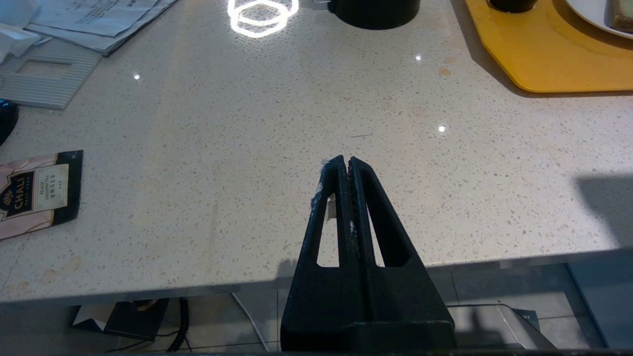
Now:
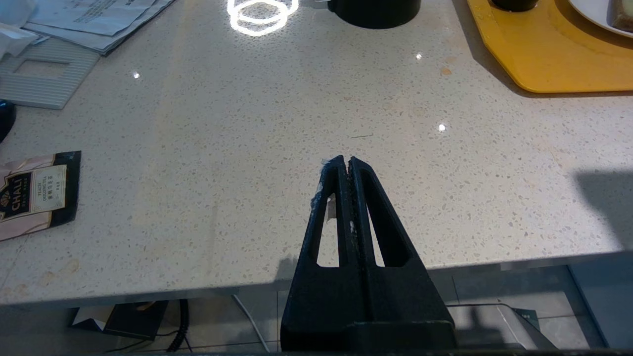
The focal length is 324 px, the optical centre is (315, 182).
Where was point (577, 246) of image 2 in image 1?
[575, 244]
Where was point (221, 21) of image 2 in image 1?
[222, 22]
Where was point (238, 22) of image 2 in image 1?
[238, 23]
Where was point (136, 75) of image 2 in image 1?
[138, 75]
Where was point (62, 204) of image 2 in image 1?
[64, 203]
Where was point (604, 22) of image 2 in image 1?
[602, 23]
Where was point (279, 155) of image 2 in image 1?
[279, 155]
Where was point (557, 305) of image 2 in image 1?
[557, 305]
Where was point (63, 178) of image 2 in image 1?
[65, 177]
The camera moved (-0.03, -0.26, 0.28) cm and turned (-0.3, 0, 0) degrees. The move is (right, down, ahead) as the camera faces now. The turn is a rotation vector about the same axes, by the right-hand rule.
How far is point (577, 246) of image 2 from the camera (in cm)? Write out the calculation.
Match in image 1: (575, 244)
Lens distortion: small
Without the rotation = (575, 244) rotated by (0.3, 0, 0) degrees = (575, 242)
Parallax in y = 242 - 246 = -4 px, too small to triangulate
Depth: about 29.0 cm
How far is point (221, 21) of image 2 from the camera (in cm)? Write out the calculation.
Match in image 1: (222, 22)
Lens distortion: small
Without the rotation = (222, 22) rotated by (0.3, 0, 0) degrees = (222, 20)
Parallax in x = 222 - 221 = 1 px, too small to triangulate
Depth: about 47.5 cm
